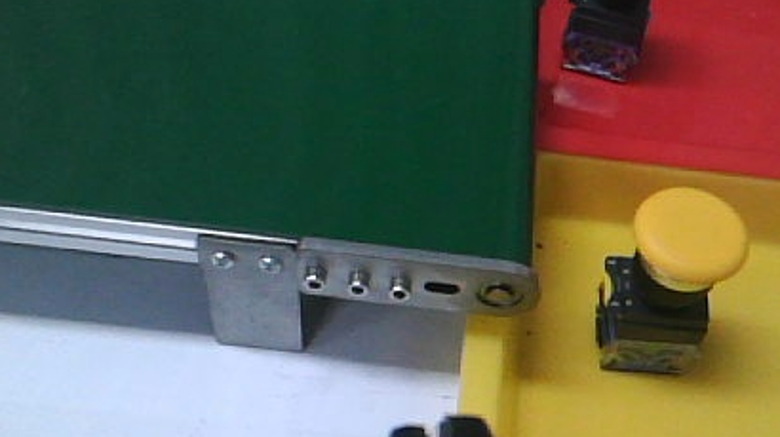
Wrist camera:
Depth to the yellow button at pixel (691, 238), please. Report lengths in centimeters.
Its depth is about 30.8cm.
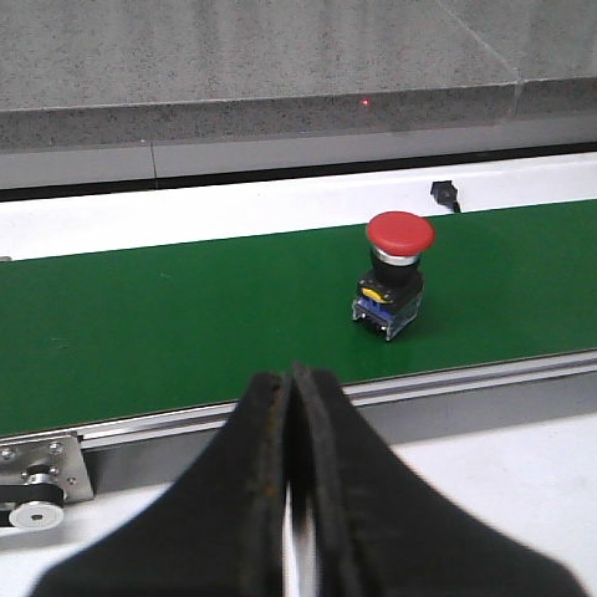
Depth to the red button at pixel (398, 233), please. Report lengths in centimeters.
Its depth is about 33.9cm.
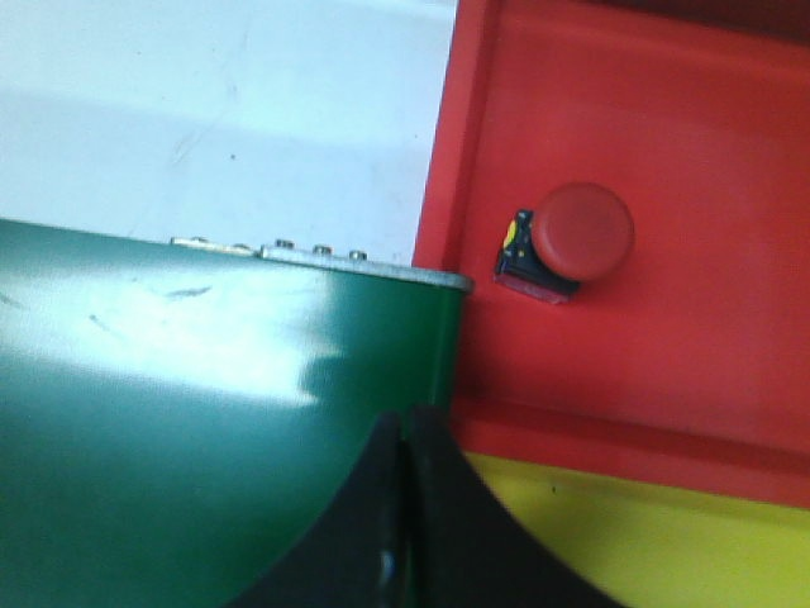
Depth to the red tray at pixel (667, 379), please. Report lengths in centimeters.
Its depth is about 29.6cm.
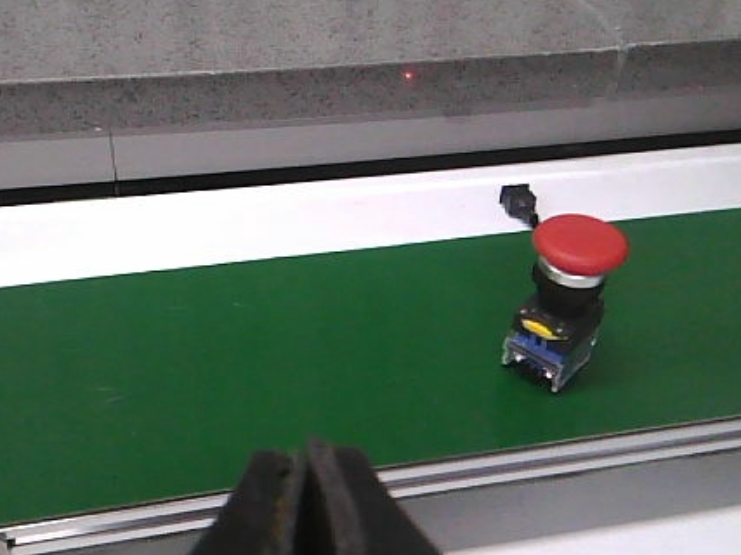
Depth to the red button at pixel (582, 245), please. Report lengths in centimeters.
Its depth is about 35.1cm.
